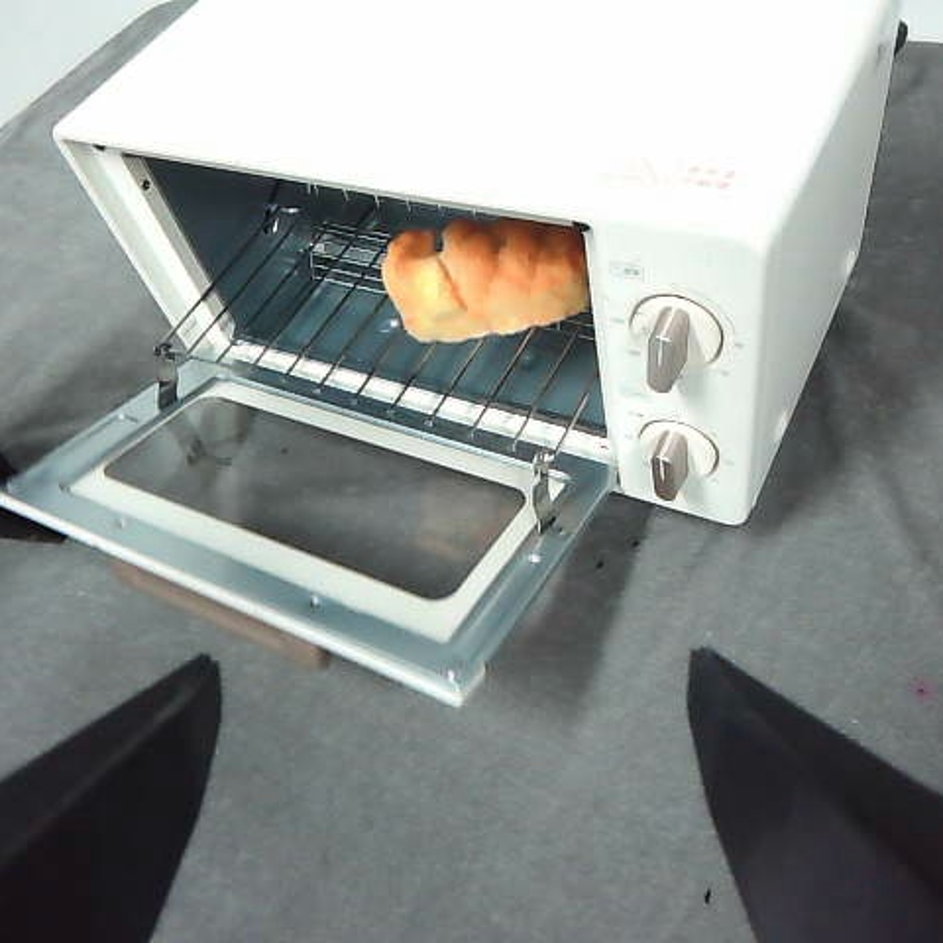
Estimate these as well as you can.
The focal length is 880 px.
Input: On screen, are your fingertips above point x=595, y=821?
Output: yes
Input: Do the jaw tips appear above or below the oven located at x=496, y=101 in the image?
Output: below
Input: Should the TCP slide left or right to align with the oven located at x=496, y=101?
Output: right
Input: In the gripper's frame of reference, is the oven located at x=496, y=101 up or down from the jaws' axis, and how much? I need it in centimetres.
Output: 8.1 up
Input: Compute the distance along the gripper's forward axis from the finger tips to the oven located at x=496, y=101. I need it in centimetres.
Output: 30.9
